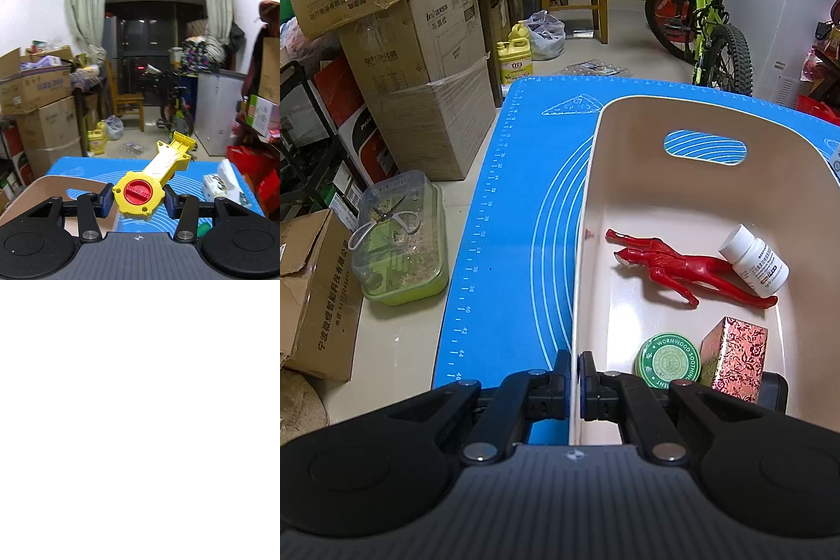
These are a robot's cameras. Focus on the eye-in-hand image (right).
The z-distance from the camera to the bicycle at pixel x=712, y=39 is 28 in.
Going straight from the red figurine at pixel x=678, y=268 to the red patterned box at pixel x=737, y=353 covers 4 in.
The distance separating the bicycle at pixel x=712, y=39 and the green round tin at pixel x=668, y=359 is roughly 41 in.
The real-world distance between the beige bin at pixel x=834, y=268 and the white pill bottle at pixel x=754, y=260 is approximately 3 in.
